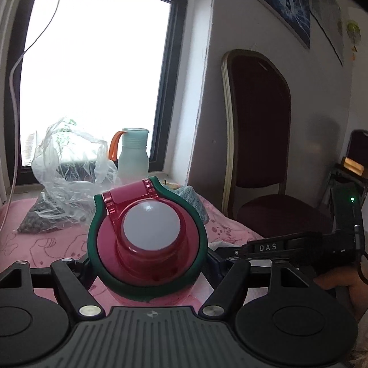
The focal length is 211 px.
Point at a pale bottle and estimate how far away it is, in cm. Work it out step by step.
Pixel: (134, 154)
Endpoints: (108, 156), (147, 156)
Apparent size = 147 − 108 = 39 px
True size ≈ 8.0 cm
Distance from the camera = focal length × true size ÷ apparent size = 211 × 8.0 ÷ 39 = 43.3 cm
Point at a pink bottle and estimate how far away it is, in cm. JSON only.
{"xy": [147, 240], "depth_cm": 9.8}
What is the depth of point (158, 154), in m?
0.670
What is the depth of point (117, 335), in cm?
4.9
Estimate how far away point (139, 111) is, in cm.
60.8
